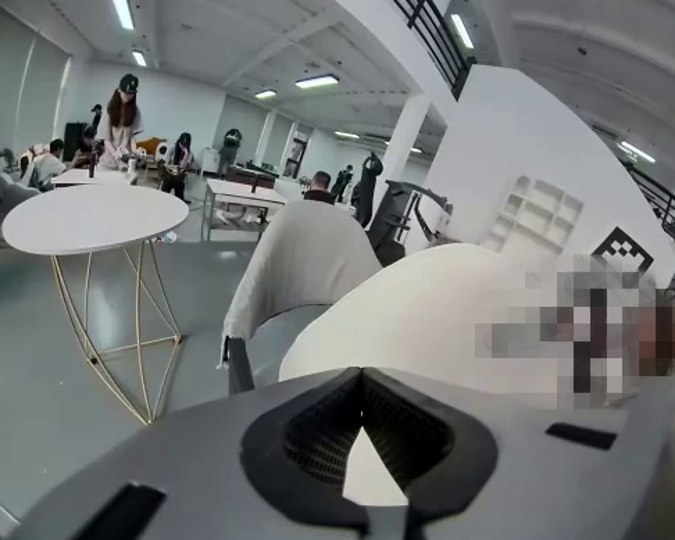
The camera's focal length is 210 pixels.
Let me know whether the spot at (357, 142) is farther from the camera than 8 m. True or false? false
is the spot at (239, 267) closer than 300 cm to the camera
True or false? true
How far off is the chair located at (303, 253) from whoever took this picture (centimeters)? About 49.5 cm.
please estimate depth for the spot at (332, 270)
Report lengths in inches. It's 22.0 in away.
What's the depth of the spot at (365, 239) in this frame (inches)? I'd say 22.2 in.
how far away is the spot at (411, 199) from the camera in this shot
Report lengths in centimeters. I'd say 203.0 cm.
